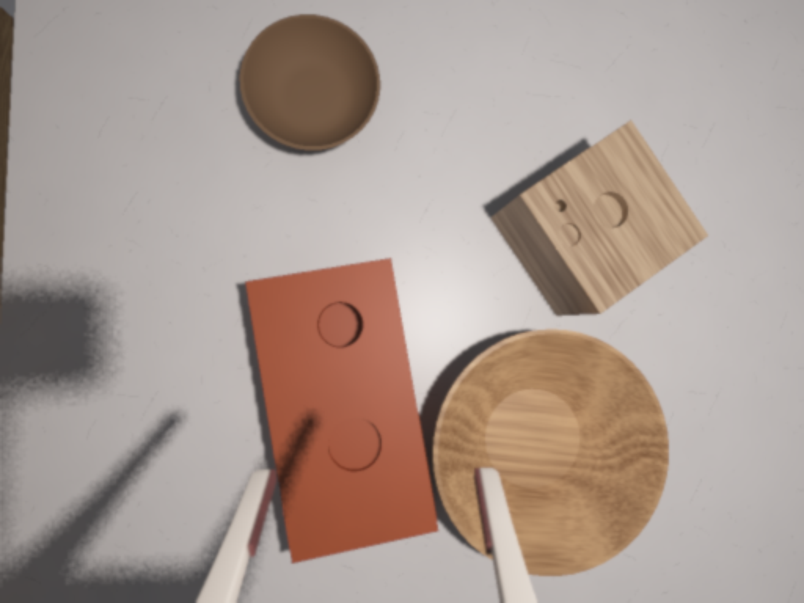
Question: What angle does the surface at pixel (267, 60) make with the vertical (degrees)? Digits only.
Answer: 41

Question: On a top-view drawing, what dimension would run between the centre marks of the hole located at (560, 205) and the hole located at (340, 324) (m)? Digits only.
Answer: 0.181

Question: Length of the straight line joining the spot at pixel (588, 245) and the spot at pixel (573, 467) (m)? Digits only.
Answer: 0.195

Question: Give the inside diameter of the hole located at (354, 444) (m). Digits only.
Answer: 0.040

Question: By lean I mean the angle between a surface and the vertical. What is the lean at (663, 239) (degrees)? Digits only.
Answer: 90

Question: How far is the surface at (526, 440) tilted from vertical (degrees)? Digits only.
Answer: 90

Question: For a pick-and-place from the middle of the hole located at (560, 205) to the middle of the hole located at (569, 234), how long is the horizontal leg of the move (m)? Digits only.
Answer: 0.022

